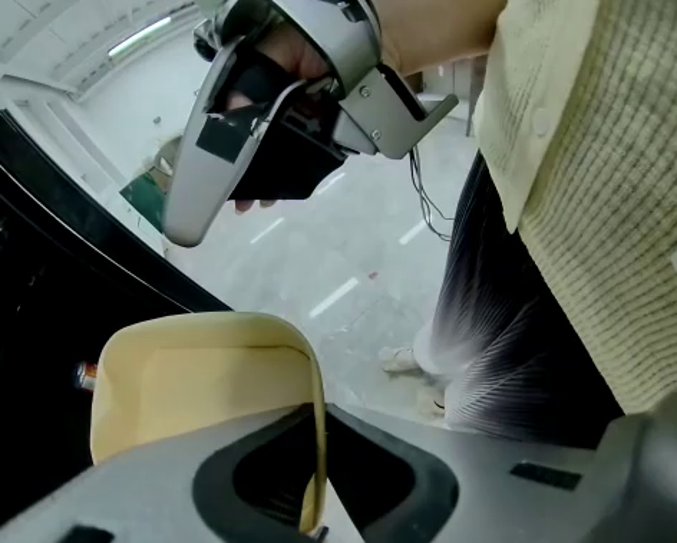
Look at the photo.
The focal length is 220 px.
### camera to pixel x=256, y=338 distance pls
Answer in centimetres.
roughly 12.6 cm

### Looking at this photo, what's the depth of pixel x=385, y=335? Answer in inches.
roughly 34.0 in

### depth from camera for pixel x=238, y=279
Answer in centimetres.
roughly 124.2 cm

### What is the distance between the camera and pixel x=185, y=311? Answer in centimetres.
roughly 32.2 cm

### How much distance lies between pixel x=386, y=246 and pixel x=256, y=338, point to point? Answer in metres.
roughly 1.057 m

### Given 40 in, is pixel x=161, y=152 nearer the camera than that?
no

